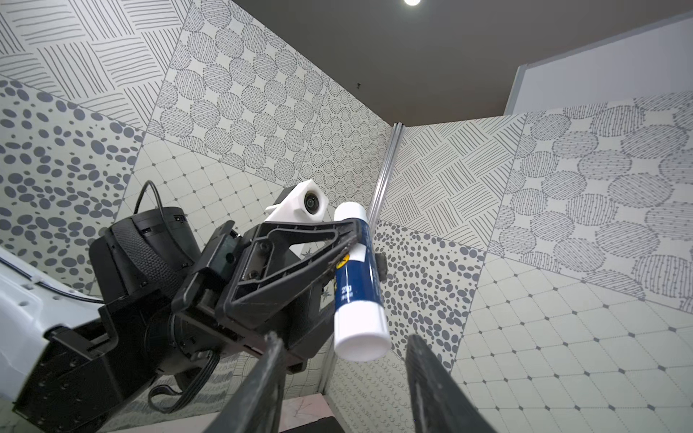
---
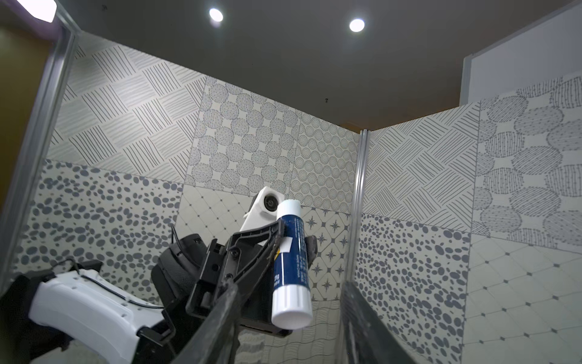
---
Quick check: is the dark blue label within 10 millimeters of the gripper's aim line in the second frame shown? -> no
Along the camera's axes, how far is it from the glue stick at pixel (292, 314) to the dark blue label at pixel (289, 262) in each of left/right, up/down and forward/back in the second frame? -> 1 millimeter to the left; 21 millimeters up; 19 millimeters forward
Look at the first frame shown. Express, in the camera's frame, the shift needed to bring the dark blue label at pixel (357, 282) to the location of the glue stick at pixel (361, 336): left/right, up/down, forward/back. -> 1 millimeter to the right; 16 millimeters down; 18 millimeters back
